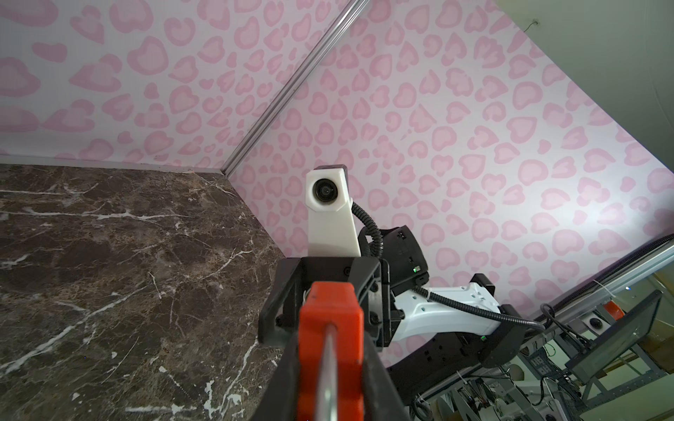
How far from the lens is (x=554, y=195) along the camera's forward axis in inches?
26.00

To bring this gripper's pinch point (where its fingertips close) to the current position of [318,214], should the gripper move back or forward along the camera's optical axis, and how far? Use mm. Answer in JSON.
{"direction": "forward", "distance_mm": 116}

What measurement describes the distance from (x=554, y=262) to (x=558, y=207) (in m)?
0.148

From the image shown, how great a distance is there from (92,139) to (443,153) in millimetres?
882

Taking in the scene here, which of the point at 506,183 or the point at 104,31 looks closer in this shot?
the point at 104,31

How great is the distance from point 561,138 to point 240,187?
40.45 inches

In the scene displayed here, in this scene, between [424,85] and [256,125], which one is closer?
[424,85]

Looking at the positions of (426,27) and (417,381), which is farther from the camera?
(426,27)

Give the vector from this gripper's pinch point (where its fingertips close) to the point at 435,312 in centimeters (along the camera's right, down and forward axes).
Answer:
(15.1, 8.1, 23.3)

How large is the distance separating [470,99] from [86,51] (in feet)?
2.861

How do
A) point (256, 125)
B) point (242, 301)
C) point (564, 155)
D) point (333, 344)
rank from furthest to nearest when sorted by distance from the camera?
point (256, 125), point (564, 155), point (242, 301), point (333, 344)

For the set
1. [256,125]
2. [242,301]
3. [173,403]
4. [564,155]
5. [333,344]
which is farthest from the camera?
[256,125]

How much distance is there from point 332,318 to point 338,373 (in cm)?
1.6

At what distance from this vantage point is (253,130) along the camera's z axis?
85.4 centimetres

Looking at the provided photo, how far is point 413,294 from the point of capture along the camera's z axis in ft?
1.035

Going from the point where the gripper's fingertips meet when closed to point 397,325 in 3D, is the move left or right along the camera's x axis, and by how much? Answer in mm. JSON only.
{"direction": "right", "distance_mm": 90}

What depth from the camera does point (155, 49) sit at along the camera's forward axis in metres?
0.455

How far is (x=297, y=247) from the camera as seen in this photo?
896 millimetres

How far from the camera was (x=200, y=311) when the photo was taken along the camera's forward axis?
46.9cm

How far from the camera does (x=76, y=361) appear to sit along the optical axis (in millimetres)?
304

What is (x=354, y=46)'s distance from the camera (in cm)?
75.7

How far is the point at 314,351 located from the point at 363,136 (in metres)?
0.768

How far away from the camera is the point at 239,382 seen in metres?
0.439

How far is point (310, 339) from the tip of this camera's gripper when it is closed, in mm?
20

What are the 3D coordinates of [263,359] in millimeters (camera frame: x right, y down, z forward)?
(-138, 299, 507)

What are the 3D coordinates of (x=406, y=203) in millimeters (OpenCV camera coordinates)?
(257, -20, 773)

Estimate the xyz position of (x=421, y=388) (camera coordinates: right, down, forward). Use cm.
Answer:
(16.9, 30.0, 42.3)
